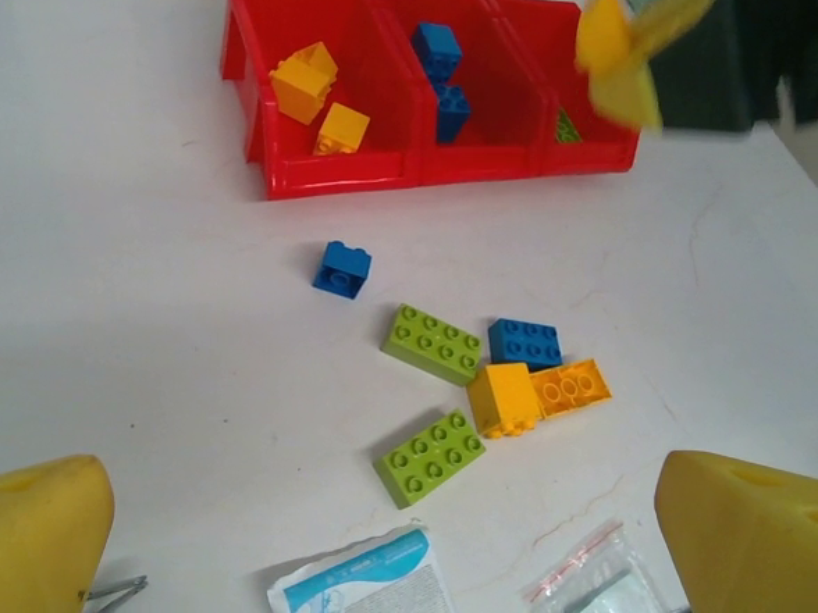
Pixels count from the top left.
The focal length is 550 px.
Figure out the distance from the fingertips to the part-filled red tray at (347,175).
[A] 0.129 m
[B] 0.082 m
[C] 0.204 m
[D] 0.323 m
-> [D]
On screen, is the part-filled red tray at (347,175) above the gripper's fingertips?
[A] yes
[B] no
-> [A]
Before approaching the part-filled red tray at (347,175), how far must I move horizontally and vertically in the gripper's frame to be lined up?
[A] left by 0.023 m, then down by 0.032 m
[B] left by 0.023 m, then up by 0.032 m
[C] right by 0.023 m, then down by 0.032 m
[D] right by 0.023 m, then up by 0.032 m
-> [A]
